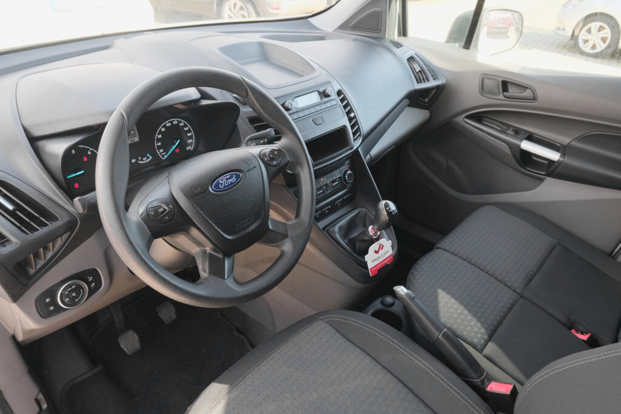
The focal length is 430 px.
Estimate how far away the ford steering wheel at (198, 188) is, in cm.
70.2
